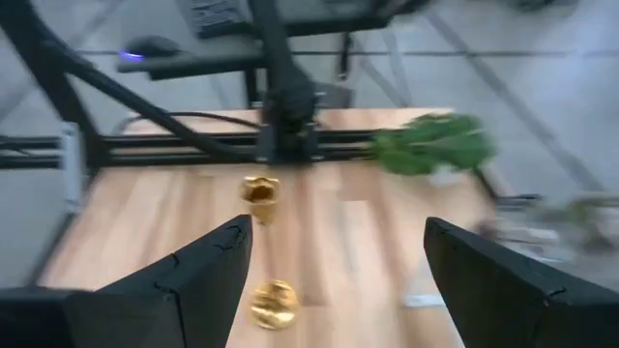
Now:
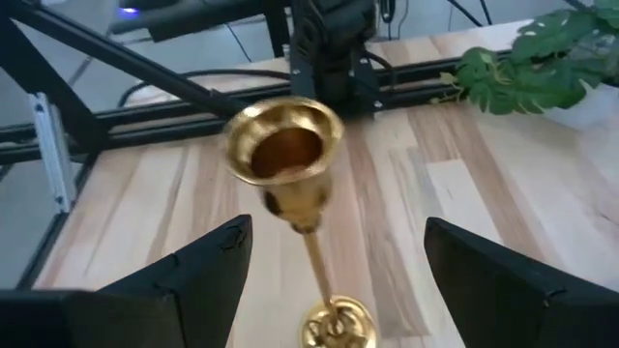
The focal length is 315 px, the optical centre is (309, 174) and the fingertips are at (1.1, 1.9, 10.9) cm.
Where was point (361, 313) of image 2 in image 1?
[289, 291]
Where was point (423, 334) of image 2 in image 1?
[327, 306]
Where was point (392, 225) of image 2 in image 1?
[317, 238]
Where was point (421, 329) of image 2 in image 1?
[327, 302]
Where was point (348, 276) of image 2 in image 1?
[283, 268]
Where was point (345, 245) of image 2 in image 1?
[284, 248]
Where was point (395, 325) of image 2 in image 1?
[310, 299]
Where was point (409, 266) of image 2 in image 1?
[324, 264]
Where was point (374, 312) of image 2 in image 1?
[298, 291]
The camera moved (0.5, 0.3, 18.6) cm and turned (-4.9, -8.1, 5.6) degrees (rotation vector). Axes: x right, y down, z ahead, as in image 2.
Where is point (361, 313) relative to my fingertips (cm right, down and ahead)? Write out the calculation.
Match in image 1: (289, 291)
Lens distortion: small
Without the rotation = (289, 291) rotated by (4.9, 8.1, -5.6) degrees = (343, 261)
Disparity in y = 261 - 313 = -52 px
Pixels from centre = 261 - 174 = 87 px
Depth = (focal length * move down - pixels from centre * move ahead) / disparity = (315 * 0.3 - 87 * 18.6) / (-52) = (94.5 - 1618.2) / (-52) = -1523.7 / (-52) = 29.3 cm
Right of the camera = (x - centre x) * depth / focal length = (361 - 309) * 29.3 / 315 = 4.8 cm
Down from the camera = (y - centre y) * depth / focal length = (313 - 174) * 29.3 / 315 = 12.9 cm
From the fingertips = (right, down, depth) - fingertips = (4.8, 12.9, 29.3) - (1.1, 1.9, 10.9) = (3.7, 11.0, 18.4) cm
Between the fingers? no
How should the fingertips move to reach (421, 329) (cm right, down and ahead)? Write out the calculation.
Match in image 1: (327, 302)
Lens distortion: small
Without the rotation = (327, 302) rotated by (4.9, 8.1, -5.6) degrees = (382, 269)
Disparity in y = 269 - 329 = -60 px
Pixels from centre = 269 - 174 = 95 px
Depth = (focal length * move down - pixels from centre * move ahead) / disparity = (315 * 0.3 - 95 * 18.6) / (-60) = (94.5 - 1767) / (-60) = -1672.5 / (-60) = 27.9 cm
Right of the camera = (x - centre x) * depth / focal length = (421 - 309) * 27.9 / 315 = 9.9 cm
Down from the camera = (y - centre y) * depth / focal length = (329 - 174) * 27.9 / 315 = 13.7 cm
From the fingertips = (right, down, depth) - fingertips = (9.9, 13.7, 27.9) - (1.1, 1.9, 10.9) = (8.8, 11.8, 17.0) cm
Between the fingers? no
